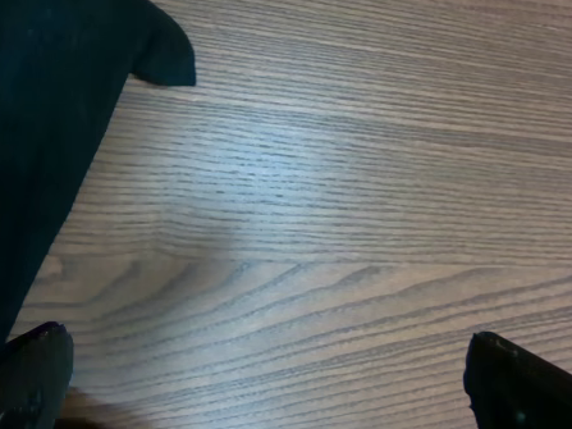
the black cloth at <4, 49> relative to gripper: left: 12.5 centimeters, up: 5.1 centimeters, forward: 13.4 centimeters
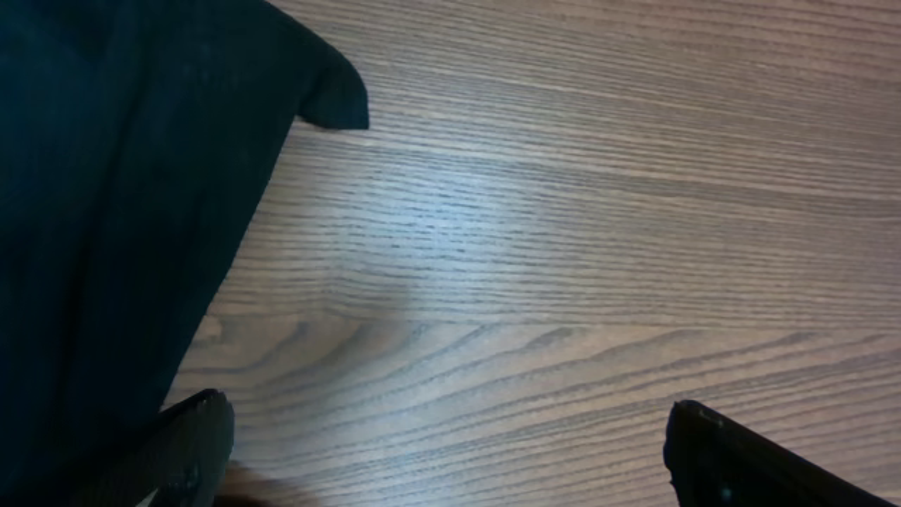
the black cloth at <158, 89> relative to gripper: left: 12.5 centimeters, up: 5.1 centimeters, forward: 13.4 centimeters
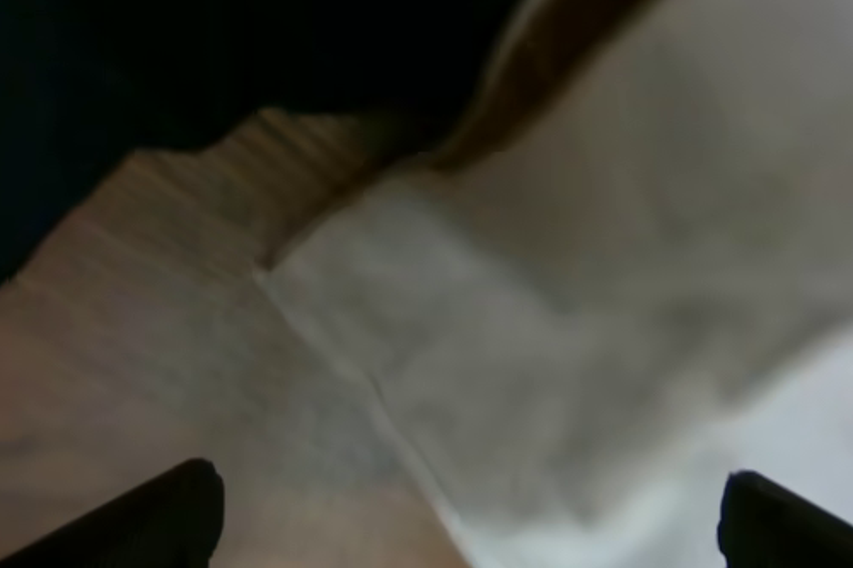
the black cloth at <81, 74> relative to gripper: left: 7.6 centimeters, up: 6.4 centimeters, forward: 4.4 centimeters
